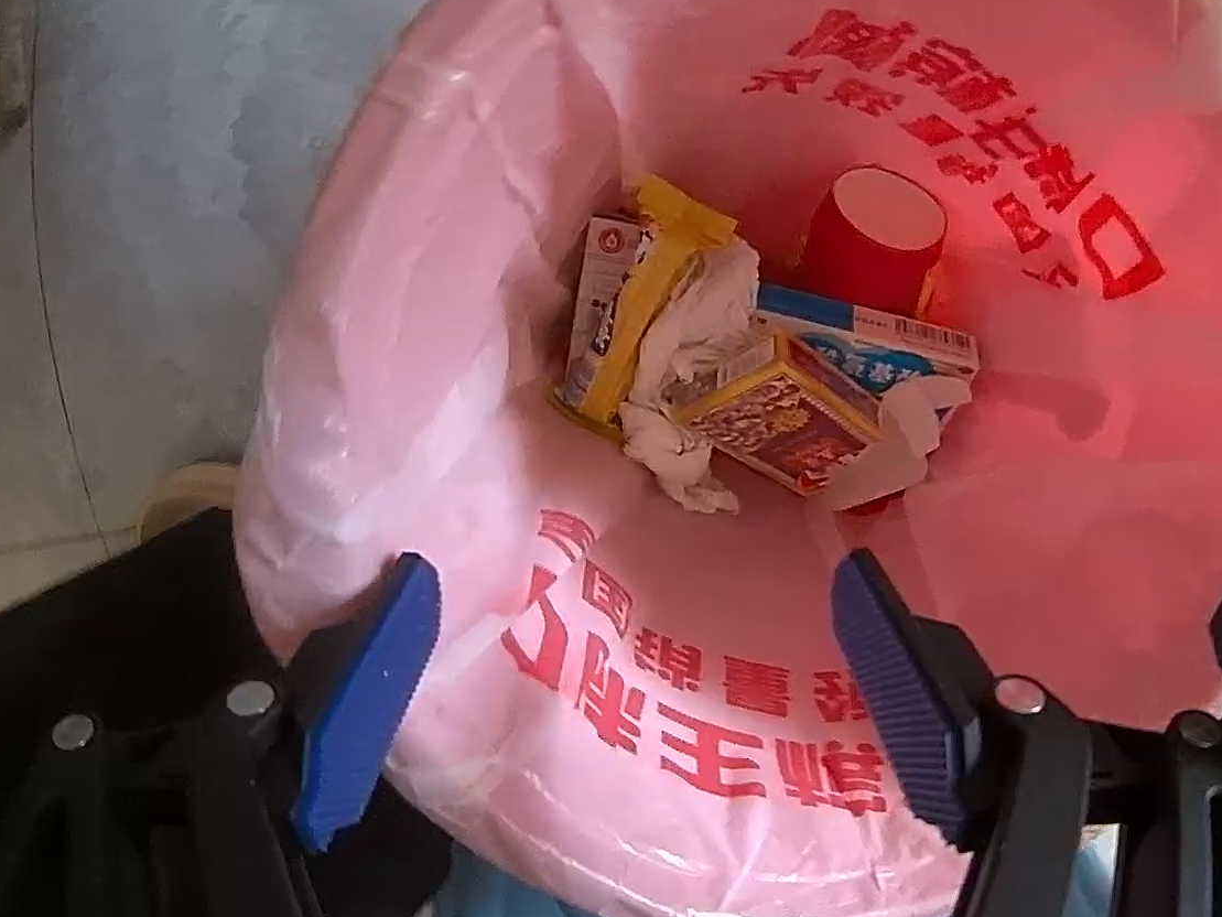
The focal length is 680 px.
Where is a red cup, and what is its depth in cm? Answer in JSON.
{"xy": [876, 234], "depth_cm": 26.1}
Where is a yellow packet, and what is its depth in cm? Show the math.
Location: (681, 229)
Edges: (574, 410), (692, 198)
Apparent size = √((692 - 574)² + (410 - 198)²) = 243 px
True size ≈ 10.0 cm
Distance from the camera = focal length × true size / apparent size = 680 × 10.0 / 243 = 28.0 cm
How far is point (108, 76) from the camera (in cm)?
31.7
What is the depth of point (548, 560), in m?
0.188
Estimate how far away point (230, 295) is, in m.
0.353
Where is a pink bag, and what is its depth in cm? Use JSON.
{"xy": [748, 10], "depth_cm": 14.4}
